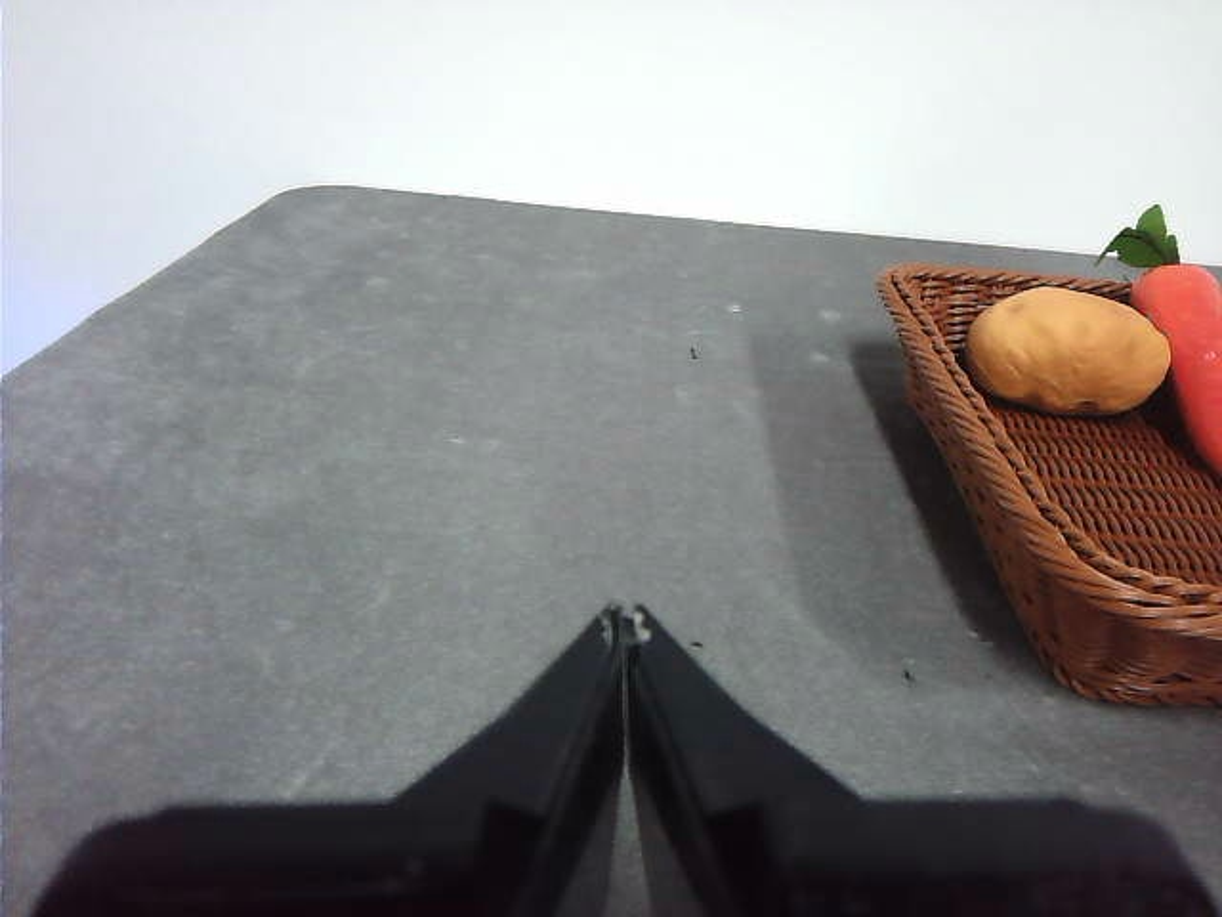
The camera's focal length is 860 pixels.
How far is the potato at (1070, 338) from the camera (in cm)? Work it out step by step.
Actual size ~ 6.0 cm
Edge pixels: (1056, 411), (1079, 293)
Size in pixels = sqrt((1079 - 1056)**2 + (411 - 293)**2) = 120 px
Distance from the camera = focal length * actual size / size in pixels = 860 * 6.0 / 120 = 43.0 cm
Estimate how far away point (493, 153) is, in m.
0.709
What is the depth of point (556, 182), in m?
0.720
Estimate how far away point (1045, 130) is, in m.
0.687
